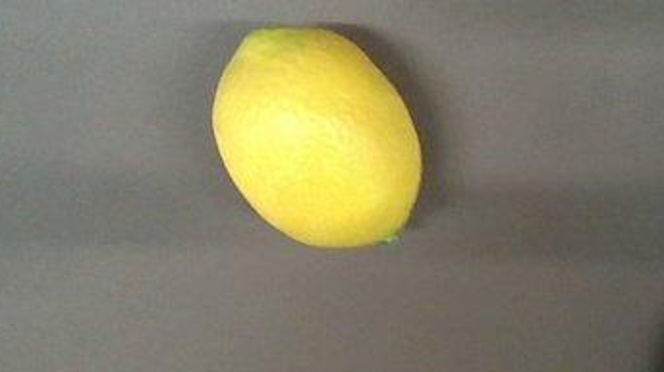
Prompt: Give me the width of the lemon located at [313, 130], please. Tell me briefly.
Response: I'd say 67 millimetres.

